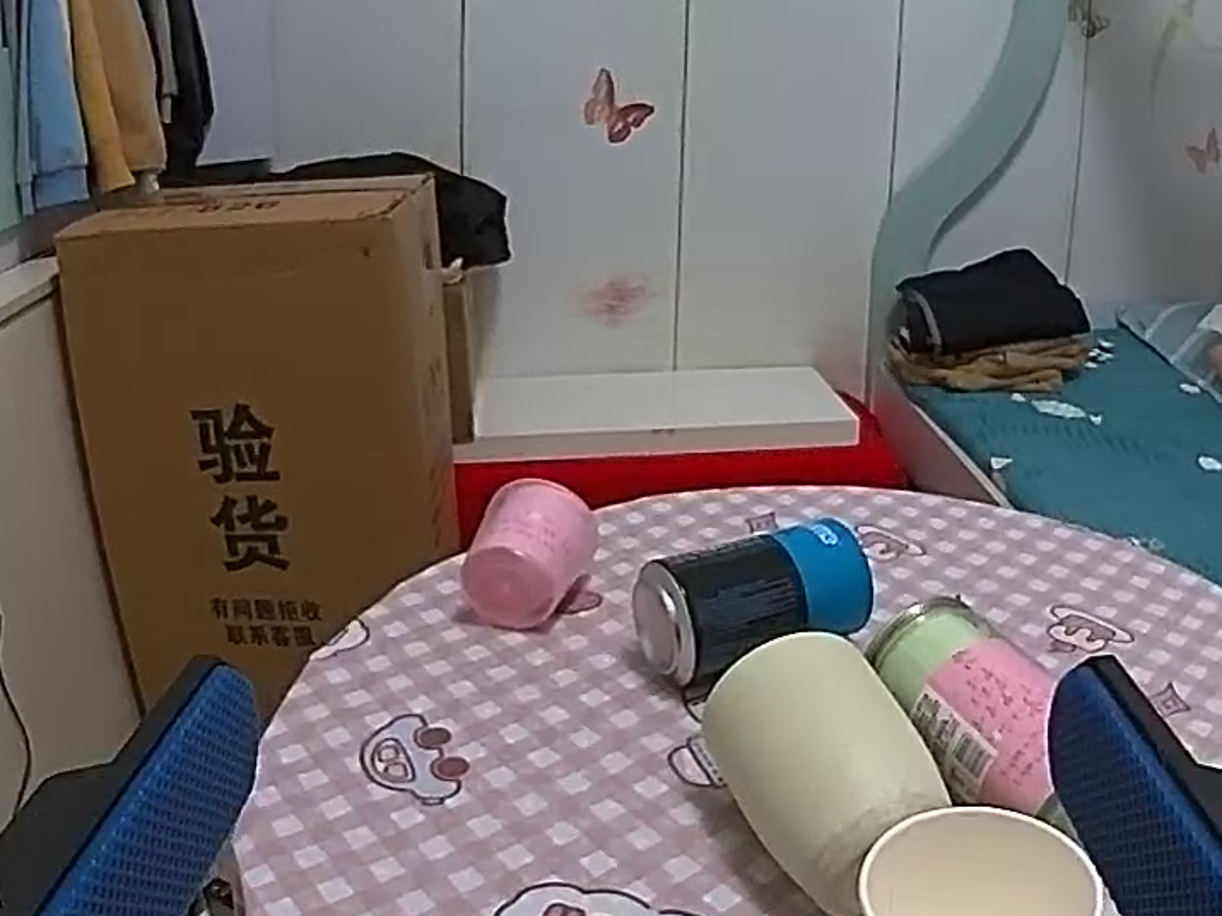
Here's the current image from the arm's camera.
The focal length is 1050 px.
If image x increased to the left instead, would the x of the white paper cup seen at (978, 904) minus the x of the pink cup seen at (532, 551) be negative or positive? Negative
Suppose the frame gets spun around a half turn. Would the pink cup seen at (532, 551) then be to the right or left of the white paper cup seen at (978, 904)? Right
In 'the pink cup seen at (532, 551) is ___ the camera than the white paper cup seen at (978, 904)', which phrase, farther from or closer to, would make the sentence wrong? Closer to
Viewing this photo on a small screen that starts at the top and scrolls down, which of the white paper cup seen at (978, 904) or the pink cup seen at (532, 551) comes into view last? The white paper cup
